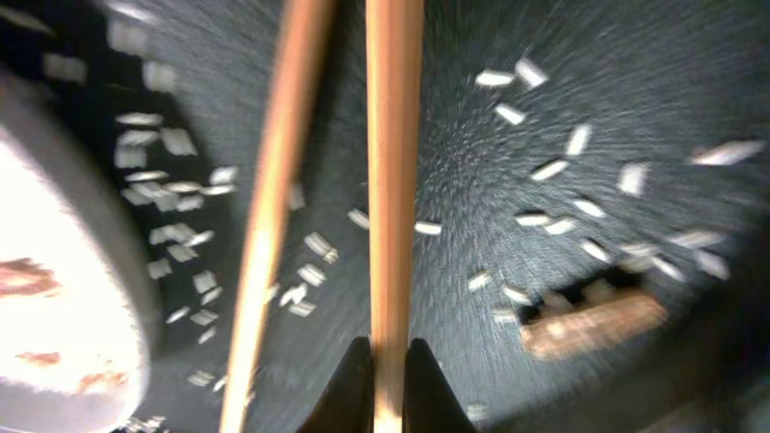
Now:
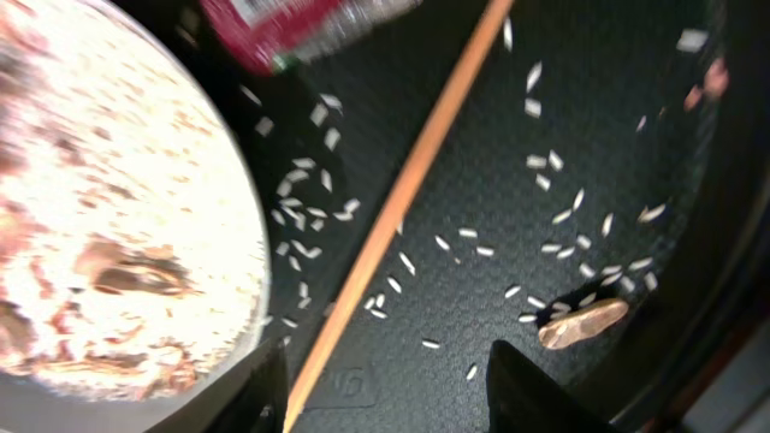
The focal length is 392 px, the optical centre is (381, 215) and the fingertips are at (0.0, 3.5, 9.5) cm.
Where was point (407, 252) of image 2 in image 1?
[314, 234]
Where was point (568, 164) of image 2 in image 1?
[556, 77]
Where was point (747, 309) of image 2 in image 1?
out of view
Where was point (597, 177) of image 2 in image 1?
[615, 96]
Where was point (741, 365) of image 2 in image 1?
out of view
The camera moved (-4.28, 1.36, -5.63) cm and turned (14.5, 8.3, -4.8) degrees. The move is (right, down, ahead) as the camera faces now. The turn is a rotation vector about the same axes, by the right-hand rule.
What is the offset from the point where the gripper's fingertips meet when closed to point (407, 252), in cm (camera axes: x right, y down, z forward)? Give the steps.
Match in image 1: (314, 234)
Lens distortion: small
With the camera's turn undone = (314, 234) rotated by (-14.5, -8.3, 4.8) degrees = (243, 331)
Shift in x = 243 - 407 = -164 px
Pixels from centre = 243 - 381 = -138 px
Depth = (focal length * move right - pixels from centre * move ahead) / shift = (392 * (-4.28) - (-138) * (-5.63)) / (-164) = (-1677.76 - 776.94) / (-164) = -2454.7 / (-164) = 15.0 cm
Right of the camera = (x - centre x) * depth / focal length = (407 - 381) * 15.0 / 392 = 1.0 cm
Down from the camera = (y - centre y) * depth / focal length = (252 - 215) * 15.0 / 392 = 1.4 cm
Offset = (right, down, depth) - fingertips = (1.0, 1.4, 15.0) - (0.0, 3.5, 9.5) = (1.0, -2.1, 5.5) cm
Would closing now pinch that exact spot? no
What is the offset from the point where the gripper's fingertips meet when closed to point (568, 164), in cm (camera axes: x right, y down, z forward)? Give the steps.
Match in image 1: (556, 77)
Lens distortion: small
With the camera's turn undone = (556, 77) rotated by (-14.5, -8.3, 4.8) degrees = (491, 197)
Shift in x = 491 - 568 = -77 px
Pixels from centre = 491 - 381 = 110 px
Depth = (focal length * move right - pixels from centre * move ahead) / shift = (392 * (-4.28) - 110 * (-5.63)) / (-77) = (-1677.76 - (-619.3)) / (-77) = -1058.46 / (-77) = 13.7 cm
Right of the camera = (x - centre x) * depth / focal length = (568 - 381) * 13.7 / 392 = 6.5 cm
Down from the camera = (y - centre y) * depth / focal length = (164 - 215) * 13.7 / 392 = -1.8 cm
Offset = (right, down, depth) - fingertips = (6.5, -1.8, 13.7) - (0.0, 3.5, 9.5) = (6.5, -5.3, 4.2) cm
Would closing now pinch that exact spot? no
